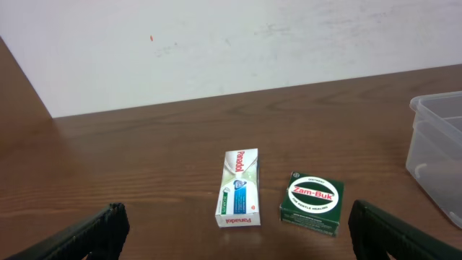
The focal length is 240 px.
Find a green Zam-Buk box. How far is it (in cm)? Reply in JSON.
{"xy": [312, 202], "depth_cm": 26.2}
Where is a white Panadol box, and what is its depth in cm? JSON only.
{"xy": [238, 209], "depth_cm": 26.8}
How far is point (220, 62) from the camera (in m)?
0.574
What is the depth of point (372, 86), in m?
0.536
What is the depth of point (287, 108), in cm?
50.6
